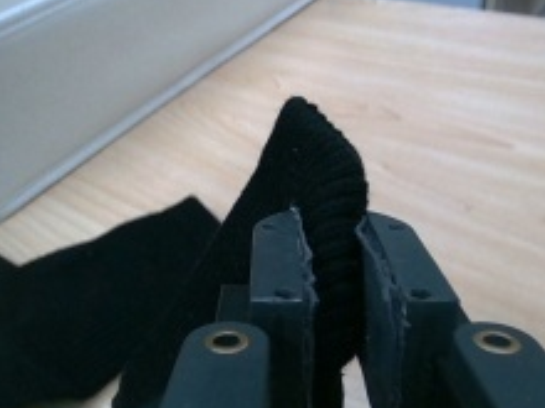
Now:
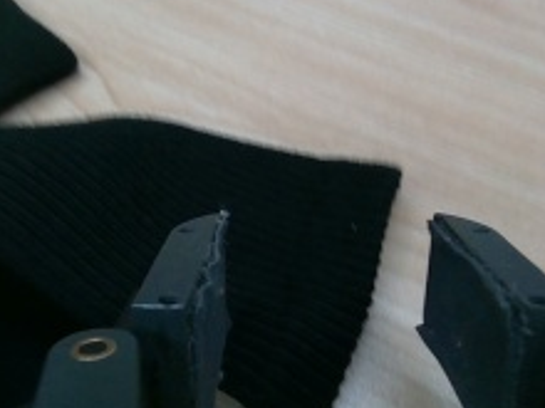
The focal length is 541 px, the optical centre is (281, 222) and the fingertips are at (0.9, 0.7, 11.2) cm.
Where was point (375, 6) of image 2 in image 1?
[480, 227]
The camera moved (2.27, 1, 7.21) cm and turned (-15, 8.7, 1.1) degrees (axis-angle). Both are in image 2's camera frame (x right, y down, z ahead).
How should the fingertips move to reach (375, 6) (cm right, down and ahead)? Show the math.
Match in image 1: (480, 227)
Lens distortion: small
Corrected for the turn = (480, 227) rotated by (15, -8.7, -1.1) degrees = (394, 82)
Parallax in y = 82 - 6 = 76 px
Pixels from centre = 82 - 222 = -140 px
Depth = (focal length × move down - pixels from centre × move ahead) / parallax = (541 × 1 - (-140) × 7.21) / 76 = (541 - (-1009.4)) / 76 = 1550.4 / 76 = 20.4 cm
Right of the camera = (x - centre x) × depth / focal length = (375 - 281) × 20.4 / 541 = 3.5 cm
Down from the camera = (y - centre y) × depth / focal length = (6 - 222) × 20.4 / 541 = -8.1 cm
Offset = (right, down, depth) - fingertips = (3.5, -8.1, 20.4) - (0.9, 0.7, 11.2) = (2.6, -8.8, 9.2) cm
Is that point where the fingertips would close? no
